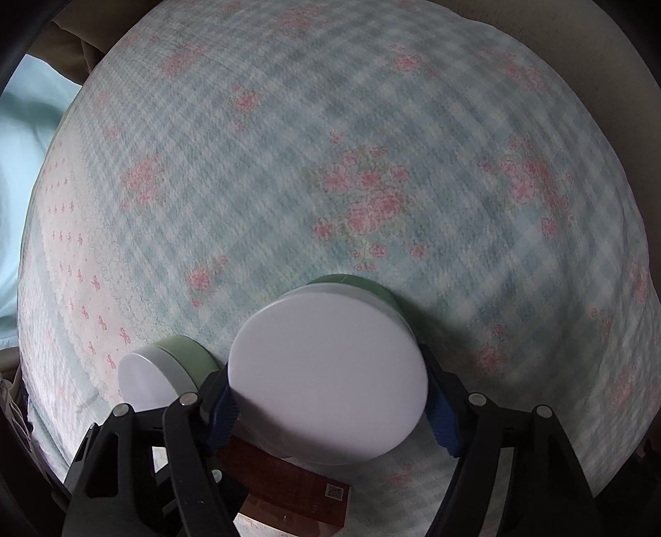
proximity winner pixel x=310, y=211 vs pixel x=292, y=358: pixel x=292, y=358
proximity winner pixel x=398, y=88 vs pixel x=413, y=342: pixel x=413, y=342
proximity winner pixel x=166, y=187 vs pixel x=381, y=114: pixel x=381, y=114
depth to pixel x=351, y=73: 108 mm
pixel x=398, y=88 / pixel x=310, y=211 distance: 86 mm
